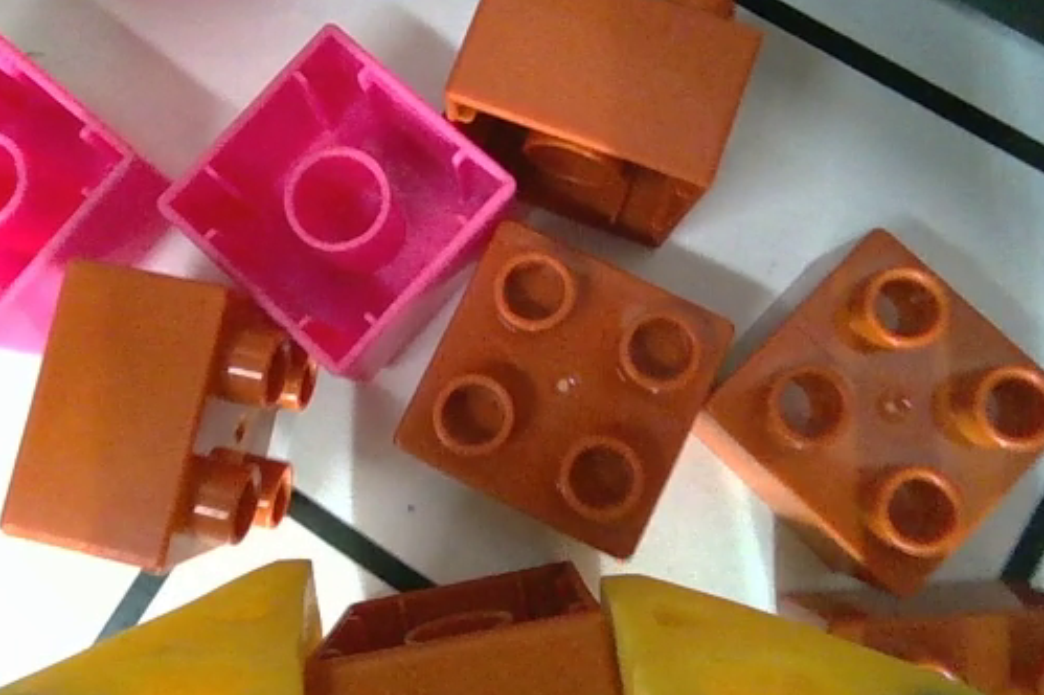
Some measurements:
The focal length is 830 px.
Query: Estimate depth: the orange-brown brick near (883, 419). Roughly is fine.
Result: Maybe 10 centimeters.
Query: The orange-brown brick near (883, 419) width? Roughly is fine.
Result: Approximately 3 centimeters.
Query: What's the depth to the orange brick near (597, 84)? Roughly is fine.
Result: That's 9 centimeters.
